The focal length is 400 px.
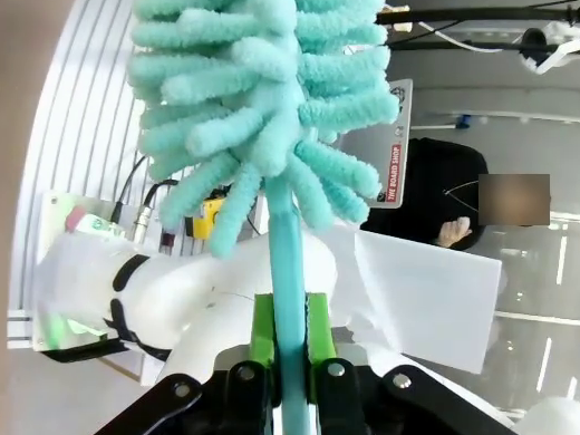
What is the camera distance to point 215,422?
10.0 centimetres

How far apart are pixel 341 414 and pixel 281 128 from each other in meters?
0.074

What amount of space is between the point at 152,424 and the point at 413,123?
270.3cm

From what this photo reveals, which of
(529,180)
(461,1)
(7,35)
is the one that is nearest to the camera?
(7,35)

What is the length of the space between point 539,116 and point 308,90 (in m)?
2.648

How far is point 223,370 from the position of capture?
111mm

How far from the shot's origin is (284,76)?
10.0cm

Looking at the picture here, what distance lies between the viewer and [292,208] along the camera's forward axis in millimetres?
118

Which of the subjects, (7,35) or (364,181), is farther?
(7,35)

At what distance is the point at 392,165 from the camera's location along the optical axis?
97.6 centimetres

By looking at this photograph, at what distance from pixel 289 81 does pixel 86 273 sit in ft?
1.594

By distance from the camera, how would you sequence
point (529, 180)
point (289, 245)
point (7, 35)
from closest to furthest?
point (289, 245), point (7, 35), point (529, 180)

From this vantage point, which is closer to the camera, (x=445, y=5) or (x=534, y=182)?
(x=534, y=182)

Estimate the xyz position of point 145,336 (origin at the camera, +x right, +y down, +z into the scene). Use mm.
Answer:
(-163, 134, 425)

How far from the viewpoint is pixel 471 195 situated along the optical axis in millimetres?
1664

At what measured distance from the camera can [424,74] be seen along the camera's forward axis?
2549mm

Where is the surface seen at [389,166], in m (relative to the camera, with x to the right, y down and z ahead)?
(0.247, -0.126, 0.978)

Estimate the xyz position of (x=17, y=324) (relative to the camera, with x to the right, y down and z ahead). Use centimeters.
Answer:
(-39.5, 15.3, 48.0)

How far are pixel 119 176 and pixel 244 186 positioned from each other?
0.593 m

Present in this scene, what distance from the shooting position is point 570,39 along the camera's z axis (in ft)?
3.264

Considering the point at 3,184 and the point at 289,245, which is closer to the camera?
the point at 289,245

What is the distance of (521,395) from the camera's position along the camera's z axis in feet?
6.744

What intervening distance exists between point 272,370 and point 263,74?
0.275 feet
